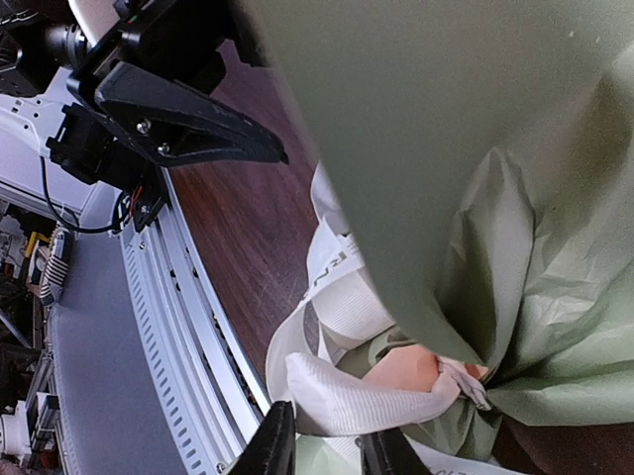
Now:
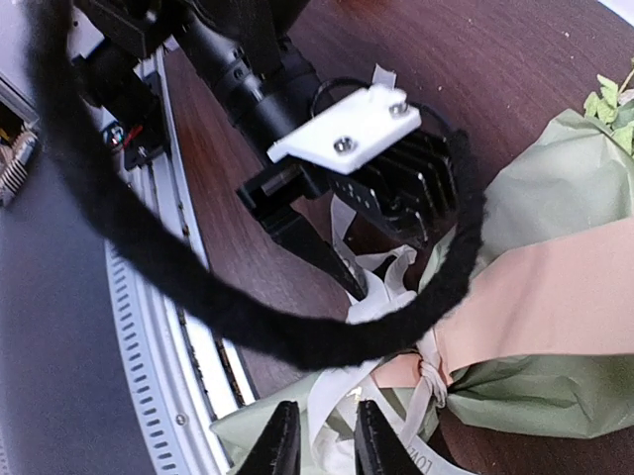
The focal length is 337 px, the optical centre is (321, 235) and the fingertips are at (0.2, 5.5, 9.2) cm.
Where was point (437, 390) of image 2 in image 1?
[467, 388]
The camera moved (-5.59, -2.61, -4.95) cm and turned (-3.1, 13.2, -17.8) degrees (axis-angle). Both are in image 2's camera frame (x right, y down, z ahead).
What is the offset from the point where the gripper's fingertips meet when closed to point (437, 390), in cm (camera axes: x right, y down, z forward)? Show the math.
Same point in image 1: (467, 388)
Lens distortion: large, but it mostly cancels out here
With the camera's turn undone = (467, 388) rotated by (3.1, -13.2, 17.8) degrees = (335, 382)
Shift in x = 335 - 437 = -102 px
Pixels from centre = 335 - 321 = 14 px
Depth = (focal length × move right - pixels from centre × move ahead) / shift = (337 × (-5.59) - 14 × (-4.95)) / (-102) = (-1883.83 - (-69.3)) / (-102) = -1814.53 / (-102) = 17.8 cm
Right of the camera ≈ 6.9 cm
Down from the camera ≈ 9.3 cm
From the fingertips = (right, down, depth) - fingertips = (6.9, 9.3, 17.8) - (0.2, 5.5, 9.2) = (6.7, 3.8, 8.6) cm
Is that point where the fingertips would close? no
